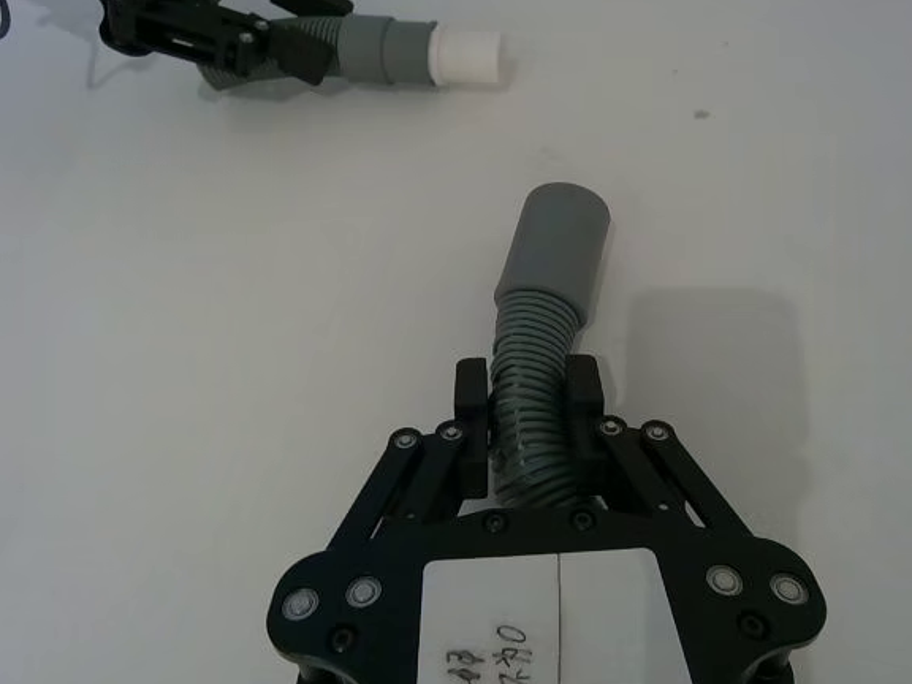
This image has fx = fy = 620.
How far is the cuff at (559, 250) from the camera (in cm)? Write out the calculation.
Physical size ~ 2.6 cm
Edge pixels: (513, 237), (600, 262)
Size in the image = sqrt((600 - 513)**2 + (262 - 237)**2) = 91 px
Distance from the camera = focal length * physical size / size in the image = 620 * 2.6 / 91 = 17.7 cm
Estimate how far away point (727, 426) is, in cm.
16.1
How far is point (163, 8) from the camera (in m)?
0.214
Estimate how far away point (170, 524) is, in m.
0.174
